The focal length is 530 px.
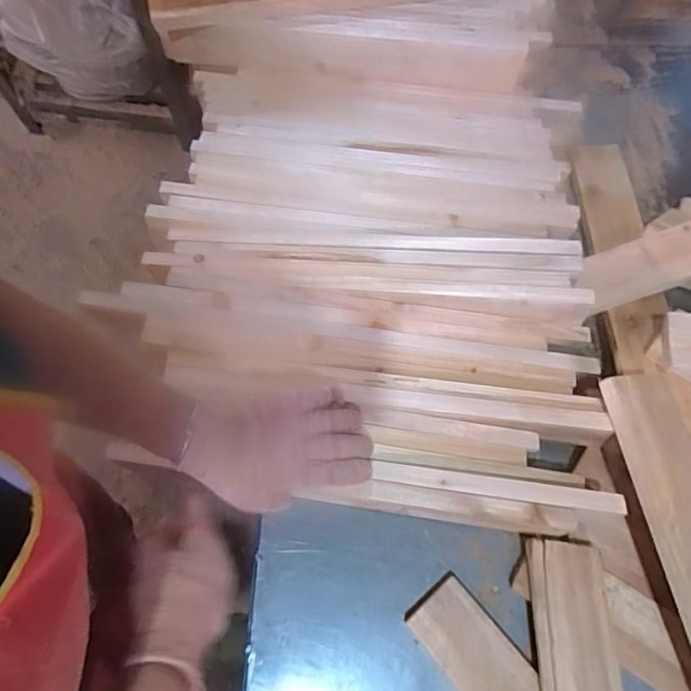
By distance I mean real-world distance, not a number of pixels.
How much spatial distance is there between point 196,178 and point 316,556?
0.499m

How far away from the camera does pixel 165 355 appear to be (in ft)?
1.978

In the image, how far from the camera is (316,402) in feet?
1.817

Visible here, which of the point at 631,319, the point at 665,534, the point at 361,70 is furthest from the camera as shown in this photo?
the point at 361,70

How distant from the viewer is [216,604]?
46.0cm

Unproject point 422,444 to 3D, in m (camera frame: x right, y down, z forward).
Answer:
(0.081, 0.105, 0.565)

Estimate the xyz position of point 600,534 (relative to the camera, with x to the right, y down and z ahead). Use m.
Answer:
(0.268, 0.199, 0.574)

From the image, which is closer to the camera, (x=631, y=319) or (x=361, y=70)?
(x=631, y=319)

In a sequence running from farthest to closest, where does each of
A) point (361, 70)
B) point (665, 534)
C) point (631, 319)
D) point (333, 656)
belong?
point (361, 70)
point (631, 319)
point (333, 656)
point (665, 534)

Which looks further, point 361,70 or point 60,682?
point 361,70

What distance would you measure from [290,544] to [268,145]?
51.5cm

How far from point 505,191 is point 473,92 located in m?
0.171

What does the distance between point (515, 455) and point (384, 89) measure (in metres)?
0.545

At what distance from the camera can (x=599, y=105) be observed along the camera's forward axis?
83.7cm

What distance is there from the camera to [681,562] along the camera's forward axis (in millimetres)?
492

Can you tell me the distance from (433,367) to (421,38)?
1.502ft

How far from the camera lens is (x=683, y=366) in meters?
0.573

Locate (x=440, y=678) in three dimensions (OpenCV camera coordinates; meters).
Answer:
(0.094, 0.332, 0.542)

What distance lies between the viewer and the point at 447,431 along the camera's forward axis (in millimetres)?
570

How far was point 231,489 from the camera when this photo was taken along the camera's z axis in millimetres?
494

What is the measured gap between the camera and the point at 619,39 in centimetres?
92.8

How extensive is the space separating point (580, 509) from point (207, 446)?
362 mm

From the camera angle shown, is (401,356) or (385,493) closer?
(385,493)
